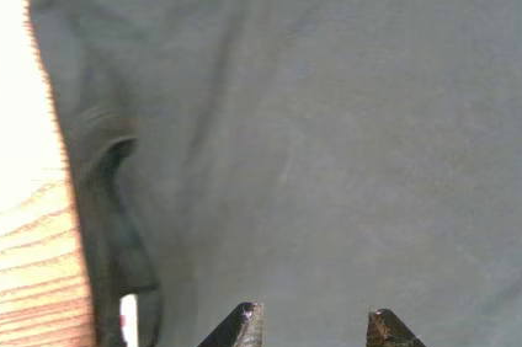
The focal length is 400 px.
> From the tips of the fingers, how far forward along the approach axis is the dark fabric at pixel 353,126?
roughly 20.4 cm
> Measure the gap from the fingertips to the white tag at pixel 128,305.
roughly 18.7 cm
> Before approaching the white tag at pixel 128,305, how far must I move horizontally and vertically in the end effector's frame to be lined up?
11.4 cm left, 9.9 cm down
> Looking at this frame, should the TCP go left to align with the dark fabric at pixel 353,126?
no
